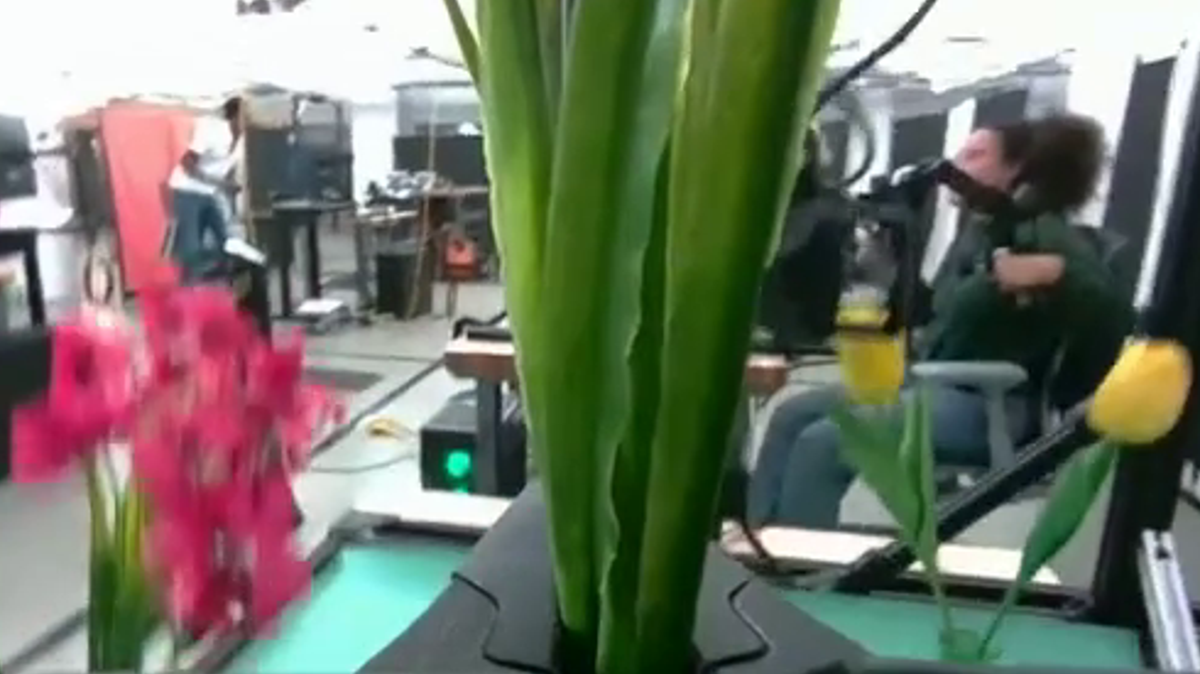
Longest side of the yellow tulip located at 1140,398 — how long? The estimate for the length of the yellow tulip located at 1140,398 is 4.8 centimeters.
